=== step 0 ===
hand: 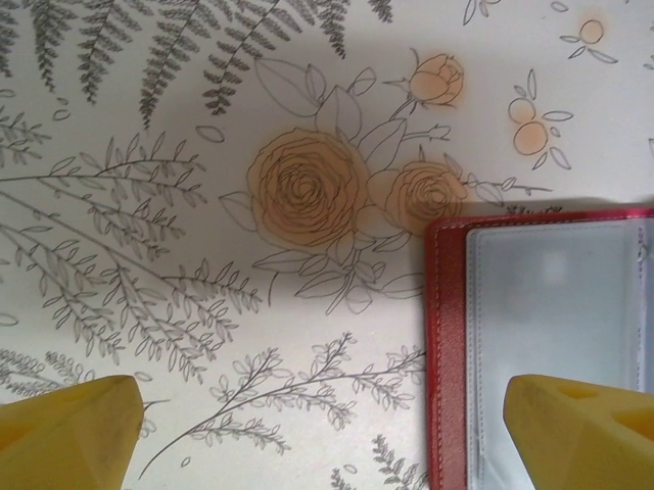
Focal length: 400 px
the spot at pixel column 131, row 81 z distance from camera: 12.6 cm
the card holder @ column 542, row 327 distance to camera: 14.6 cm
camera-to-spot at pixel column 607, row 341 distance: 14.8 cm
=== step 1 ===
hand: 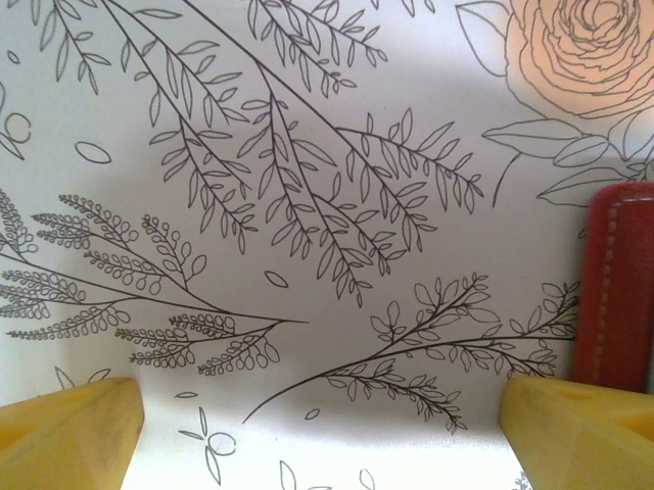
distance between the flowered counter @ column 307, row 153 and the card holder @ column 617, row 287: 7.0 cm
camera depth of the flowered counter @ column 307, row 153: 8.3 cm
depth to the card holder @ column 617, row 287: 8.1 cm
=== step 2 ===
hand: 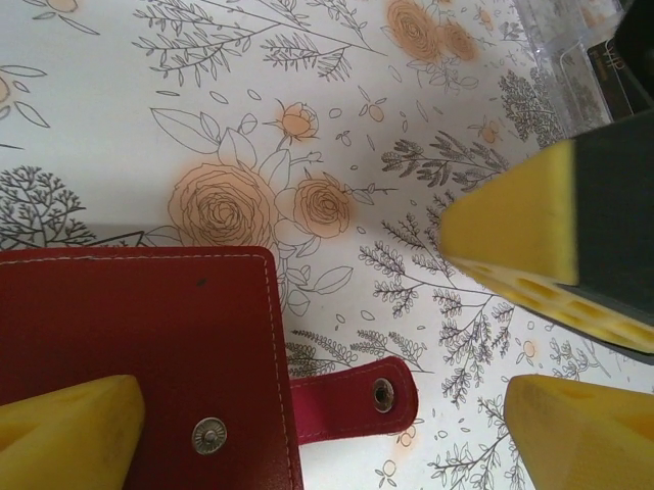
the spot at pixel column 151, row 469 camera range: 9.2 cm
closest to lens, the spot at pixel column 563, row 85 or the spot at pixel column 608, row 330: the spot at pixel column 608, row 330
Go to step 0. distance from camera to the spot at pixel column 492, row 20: 13.4 cm
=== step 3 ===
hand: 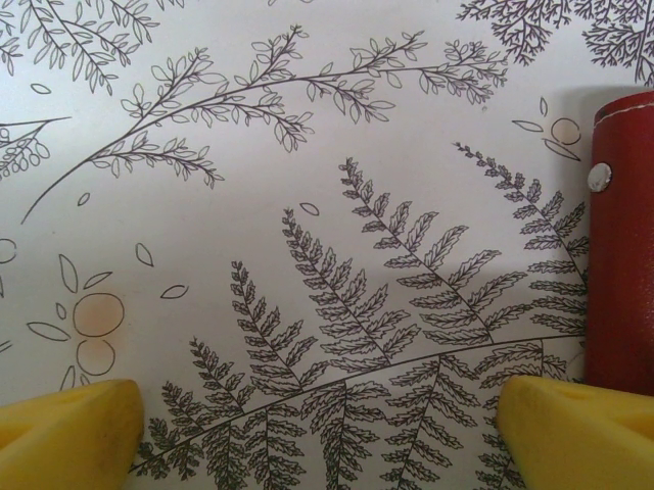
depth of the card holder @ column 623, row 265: 8.4 cm
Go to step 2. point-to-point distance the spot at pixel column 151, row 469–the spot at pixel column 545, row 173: 11.5 cm
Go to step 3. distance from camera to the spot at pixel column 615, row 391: 8.0 cm
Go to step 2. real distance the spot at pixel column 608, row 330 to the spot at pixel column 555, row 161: 4.6 cm
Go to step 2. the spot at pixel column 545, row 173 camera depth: 9.3 cm
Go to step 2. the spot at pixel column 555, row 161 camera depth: 9.2 cm
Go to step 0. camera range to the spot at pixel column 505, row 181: 14.0 cm
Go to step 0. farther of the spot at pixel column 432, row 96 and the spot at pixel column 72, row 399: the spot at pixel column 432, row 96
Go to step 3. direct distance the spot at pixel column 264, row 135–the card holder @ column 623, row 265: 8.8 cm
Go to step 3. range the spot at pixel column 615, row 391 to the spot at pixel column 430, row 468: 4.2 cm
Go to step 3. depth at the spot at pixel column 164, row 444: 9.3 cm
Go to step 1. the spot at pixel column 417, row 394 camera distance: 9.2 cm
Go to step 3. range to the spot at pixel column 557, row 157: 10.0 cm
